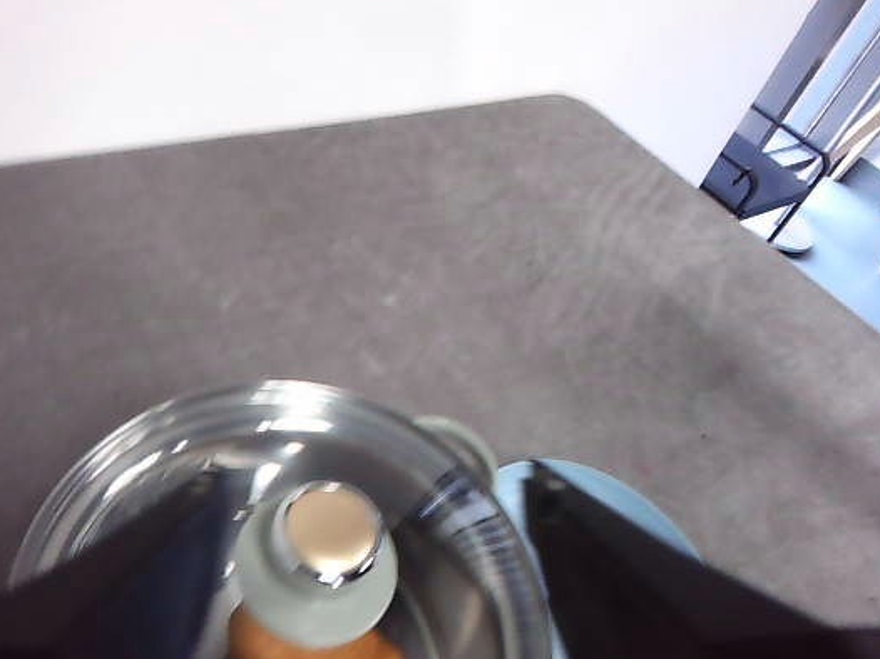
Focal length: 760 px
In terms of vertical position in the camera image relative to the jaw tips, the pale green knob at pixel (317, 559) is further down.
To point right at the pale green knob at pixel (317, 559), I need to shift 0.9in left and 4.7in down.
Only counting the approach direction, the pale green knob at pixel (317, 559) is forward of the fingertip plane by 5.4in.
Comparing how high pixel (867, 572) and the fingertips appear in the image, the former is lower.
